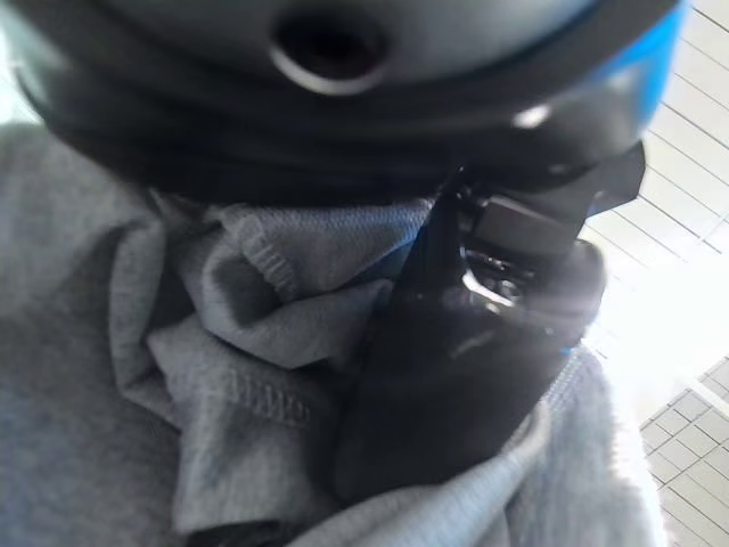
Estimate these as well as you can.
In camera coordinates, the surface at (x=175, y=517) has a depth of 7 cm.
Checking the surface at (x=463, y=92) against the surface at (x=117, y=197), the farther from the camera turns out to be the surface at (x=117, y=197).
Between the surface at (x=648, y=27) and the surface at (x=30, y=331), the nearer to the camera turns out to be the surface at (x=648, y=27).
